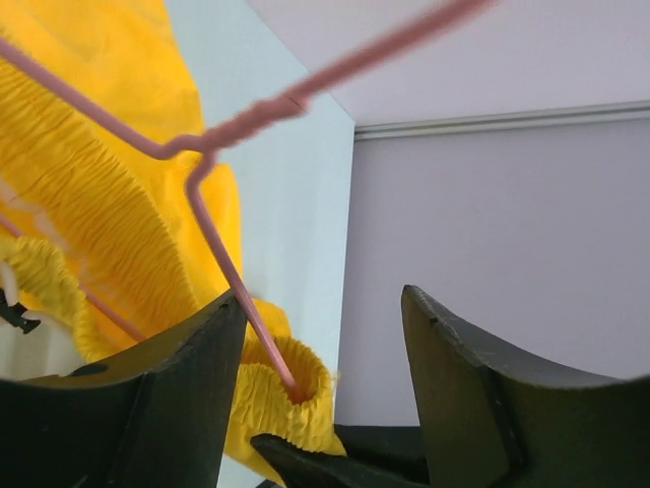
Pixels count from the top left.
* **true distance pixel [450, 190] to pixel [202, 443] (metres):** 0.89
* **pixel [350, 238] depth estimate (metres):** 0.99
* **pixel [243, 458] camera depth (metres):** 0.21
